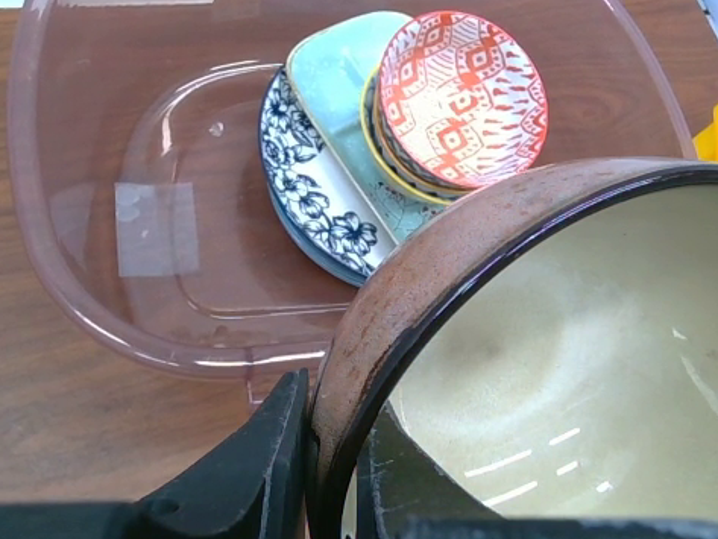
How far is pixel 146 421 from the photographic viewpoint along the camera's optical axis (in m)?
0.39

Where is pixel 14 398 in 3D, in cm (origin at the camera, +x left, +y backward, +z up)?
(22.0, -37.5, -8.2)

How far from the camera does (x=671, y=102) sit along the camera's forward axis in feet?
1.36

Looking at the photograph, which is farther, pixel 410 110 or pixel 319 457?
pixel 410 110

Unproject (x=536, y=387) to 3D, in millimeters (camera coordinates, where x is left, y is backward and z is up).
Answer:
(-52, -172, -35)

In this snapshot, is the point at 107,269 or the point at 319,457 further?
the point at 107,269

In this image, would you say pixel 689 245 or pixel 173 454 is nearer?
pixel 689 245

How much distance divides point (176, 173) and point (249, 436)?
392 mm

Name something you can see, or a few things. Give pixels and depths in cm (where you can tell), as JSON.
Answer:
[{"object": "blue-patterned plate", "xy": [305, 184], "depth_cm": 43.6}, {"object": "red patterned bowl", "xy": [460, 91], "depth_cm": 42.1}, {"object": "mint square dish", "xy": [327, 75], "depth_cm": 45.2}, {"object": "bin", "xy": [72, 154]}]

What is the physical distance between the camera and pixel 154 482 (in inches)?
15.01

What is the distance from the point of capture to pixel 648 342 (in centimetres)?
16.4

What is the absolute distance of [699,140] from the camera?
2.043ft

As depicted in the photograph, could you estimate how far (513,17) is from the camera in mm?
474

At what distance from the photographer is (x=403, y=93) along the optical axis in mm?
406

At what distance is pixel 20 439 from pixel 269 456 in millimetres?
350

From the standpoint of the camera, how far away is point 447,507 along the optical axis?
7.2 cm

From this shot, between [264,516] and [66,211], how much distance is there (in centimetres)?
41.1
